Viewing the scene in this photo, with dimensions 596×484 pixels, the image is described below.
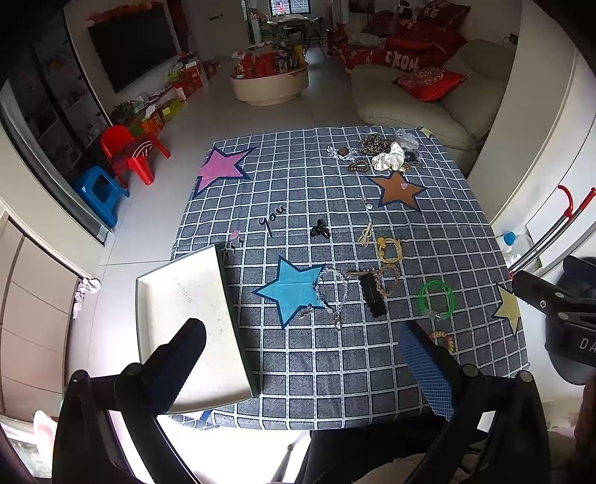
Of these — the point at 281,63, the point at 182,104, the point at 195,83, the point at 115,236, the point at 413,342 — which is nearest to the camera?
the point at 413,342

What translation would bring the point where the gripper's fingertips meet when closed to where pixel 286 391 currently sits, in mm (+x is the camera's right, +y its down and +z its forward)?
(-22, 177, 180)

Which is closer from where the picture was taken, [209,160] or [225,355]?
[225,355]

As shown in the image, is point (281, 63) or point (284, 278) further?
point (281, 63)

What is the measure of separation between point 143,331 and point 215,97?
114.90 inches

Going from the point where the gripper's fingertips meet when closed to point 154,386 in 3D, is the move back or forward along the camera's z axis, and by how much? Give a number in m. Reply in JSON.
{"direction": "back", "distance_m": 0.073}

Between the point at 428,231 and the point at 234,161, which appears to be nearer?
the point at 428,231

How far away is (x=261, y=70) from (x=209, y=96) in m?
1.21

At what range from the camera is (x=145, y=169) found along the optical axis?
1383 millimetres

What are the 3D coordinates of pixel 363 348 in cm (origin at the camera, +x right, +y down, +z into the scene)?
(9.9, 14.9, 33.5)

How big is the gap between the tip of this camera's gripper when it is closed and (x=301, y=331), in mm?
245

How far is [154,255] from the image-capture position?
1141 millimetres

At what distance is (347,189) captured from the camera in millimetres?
499

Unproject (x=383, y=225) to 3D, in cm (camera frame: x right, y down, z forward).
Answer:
(16.8, -6.0, 44.4)

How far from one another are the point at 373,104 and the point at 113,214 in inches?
77.21

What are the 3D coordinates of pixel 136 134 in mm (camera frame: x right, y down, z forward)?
(-1623, -1187, 1605)

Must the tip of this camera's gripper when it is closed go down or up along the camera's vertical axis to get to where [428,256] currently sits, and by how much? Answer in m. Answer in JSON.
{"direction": "up", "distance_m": 0.032}

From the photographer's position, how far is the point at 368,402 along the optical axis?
11.40 inches

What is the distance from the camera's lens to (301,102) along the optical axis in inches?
73.60

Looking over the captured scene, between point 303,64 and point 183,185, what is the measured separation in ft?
5.19

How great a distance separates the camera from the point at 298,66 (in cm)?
160.3

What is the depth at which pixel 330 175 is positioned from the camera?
1.724 feet

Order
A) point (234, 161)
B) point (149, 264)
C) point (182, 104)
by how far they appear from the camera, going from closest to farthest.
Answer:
1. point (234, 161)
2. point (149, 264)
3. point (182, 104)

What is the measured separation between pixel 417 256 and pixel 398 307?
0.372 feet

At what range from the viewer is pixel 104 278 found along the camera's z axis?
1.09 m

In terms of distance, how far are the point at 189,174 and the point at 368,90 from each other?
1315mm

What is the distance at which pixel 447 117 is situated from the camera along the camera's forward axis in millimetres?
872
